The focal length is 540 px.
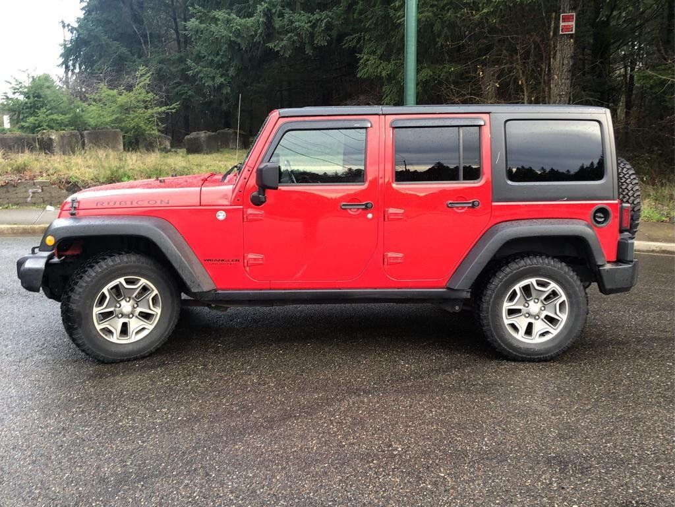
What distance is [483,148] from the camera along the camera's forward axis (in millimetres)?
3967

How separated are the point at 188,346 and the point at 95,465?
5.57 feet

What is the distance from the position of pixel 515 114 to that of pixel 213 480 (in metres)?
3.21

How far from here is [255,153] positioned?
3.96 metres

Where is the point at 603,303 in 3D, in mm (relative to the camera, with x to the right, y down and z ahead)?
(2814, 527, 5668)

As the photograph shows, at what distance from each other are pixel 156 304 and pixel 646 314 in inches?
179

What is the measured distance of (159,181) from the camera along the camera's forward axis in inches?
173

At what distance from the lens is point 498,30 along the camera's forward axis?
45.1 ft

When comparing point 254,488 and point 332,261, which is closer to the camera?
point 254,488

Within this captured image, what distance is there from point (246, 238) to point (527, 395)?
87.6 inches

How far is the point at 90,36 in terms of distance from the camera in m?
29.9

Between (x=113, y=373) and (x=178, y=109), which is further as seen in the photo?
(x=178, y=109)

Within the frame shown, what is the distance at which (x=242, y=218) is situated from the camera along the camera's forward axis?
12.9ft

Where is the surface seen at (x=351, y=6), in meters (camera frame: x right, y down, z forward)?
(0.49, -8.92, 19.41)

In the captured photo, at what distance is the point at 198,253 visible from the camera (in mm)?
3959

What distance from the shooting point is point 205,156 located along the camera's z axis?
19.1 metres

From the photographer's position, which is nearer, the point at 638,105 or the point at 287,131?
the point at 287,131

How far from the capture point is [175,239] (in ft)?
12.8

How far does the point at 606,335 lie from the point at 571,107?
6.57 feet

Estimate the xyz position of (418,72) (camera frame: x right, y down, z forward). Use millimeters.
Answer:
(2188, -4885, 14516)

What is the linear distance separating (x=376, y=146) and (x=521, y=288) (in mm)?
1519

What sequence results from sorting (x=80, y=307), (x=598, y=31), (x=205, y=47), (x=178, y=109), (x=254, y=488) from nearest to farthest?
(x=254, y=488), (x=80, y=307), (x=598, y=31), (x=205, y=47), (x=178, y=109)

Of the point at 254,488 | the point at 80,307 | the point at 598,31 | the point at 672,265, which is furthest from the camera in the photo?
the point at 598,31
